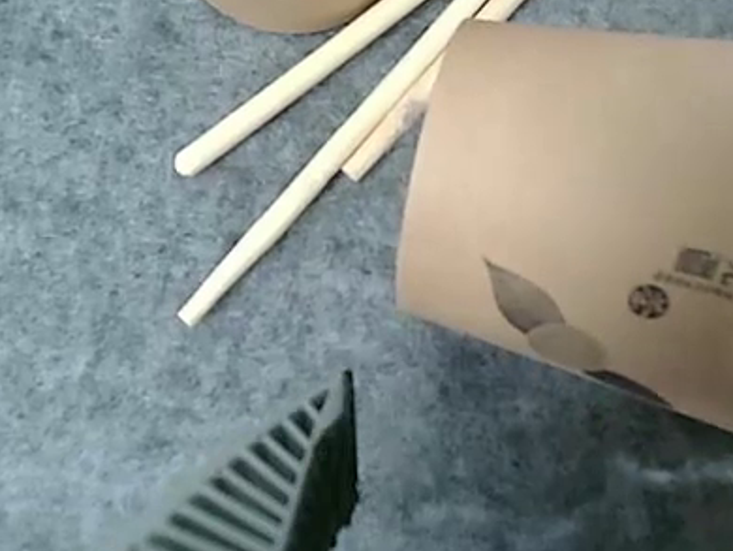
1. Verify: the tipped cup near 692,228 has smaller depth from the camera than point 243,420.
Yes
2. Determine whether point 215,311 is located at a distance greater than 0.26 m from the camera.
No
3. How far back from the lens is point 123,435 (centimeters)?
Close to 16.0 cm.
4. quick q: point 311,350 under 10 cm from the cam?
No
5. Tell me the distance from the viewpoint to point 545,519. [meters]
Estimated at 0.156 m.
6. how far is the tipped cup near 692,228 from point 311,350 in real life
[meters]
roughly 0.079 m
